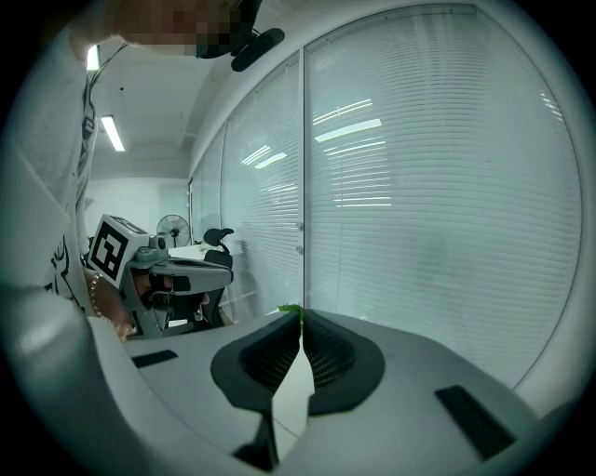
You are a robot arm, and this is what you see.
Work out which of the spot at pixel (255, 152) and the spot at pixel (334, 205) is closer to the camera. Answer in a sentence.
It looks like the spot at pixel (334, 205) is nearer.
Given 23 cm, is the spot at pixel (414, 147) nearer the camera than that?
No
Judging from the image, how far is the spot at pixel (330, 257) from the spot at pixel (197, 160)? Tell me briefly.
Roughly 324.5 cm in a straight line.
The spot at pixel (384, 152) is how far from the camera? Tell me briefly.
Looks like 38.6 cm.
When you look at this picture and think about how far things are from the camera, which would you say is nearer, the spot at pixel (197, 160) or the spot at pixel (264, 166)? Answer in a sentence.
The spot at pixel (264, 166) is nearer.
